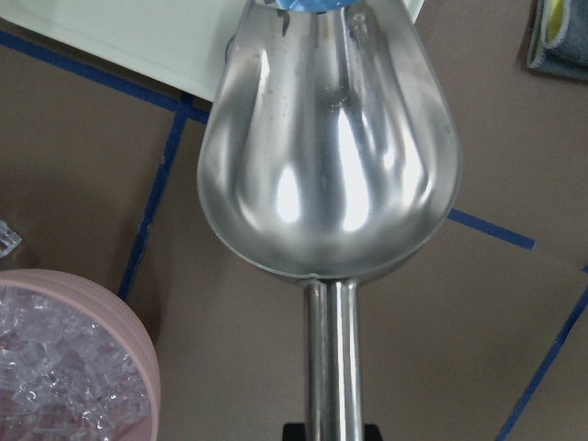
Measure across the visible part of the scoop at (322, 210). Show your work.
Physical size ≈ 8.9 cm
Edge pixels: (197, 176), (426, 239)
Apparent size = √((426 - 197)² + (239 - 176)²) = 238 px
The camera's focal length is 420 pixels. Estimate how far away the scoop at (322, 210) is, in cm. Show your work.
Distance from the camera = focal length × physical size / apparent size = 420 × 8.9 / 238 = 15.7 cm
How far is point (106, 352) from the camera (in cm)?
31.7
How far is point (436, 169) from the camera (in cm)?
15.2
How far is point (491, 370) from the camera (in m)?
0.41
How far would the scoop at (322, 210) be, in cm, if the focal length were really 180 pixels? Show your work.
Distance from the camera = focal length × physical size / apparent size = 180 × 8.9 / 238 = 6.7 cm
